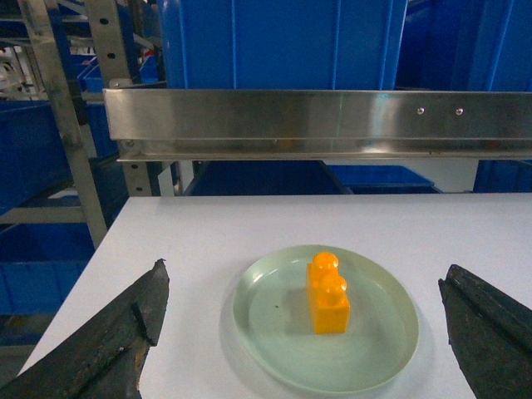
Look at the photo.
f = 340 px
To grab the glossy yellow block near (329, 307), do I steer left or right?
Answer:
right
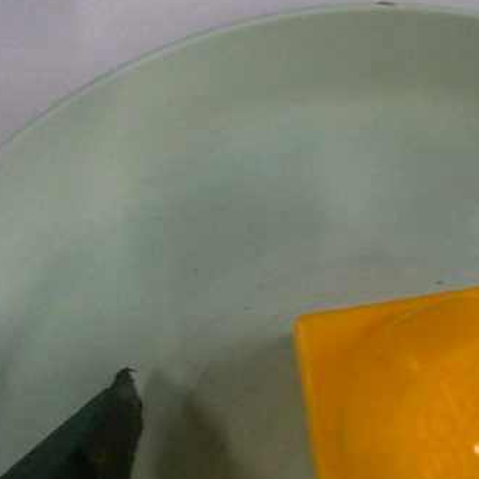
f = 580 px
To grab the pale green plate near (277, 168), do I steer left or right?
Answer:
left
